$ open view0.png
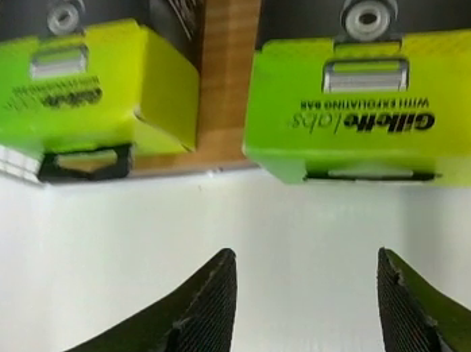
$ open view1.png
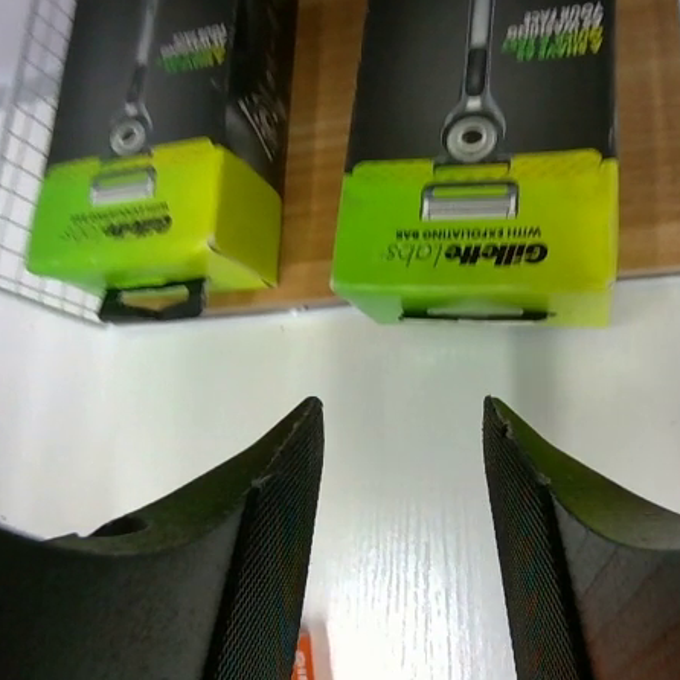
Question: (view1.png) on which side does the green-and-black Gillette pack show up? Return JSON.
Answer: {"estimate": "right"}

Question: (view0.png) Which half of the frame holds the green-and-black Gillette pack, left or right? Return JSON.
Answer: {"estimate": "right"}

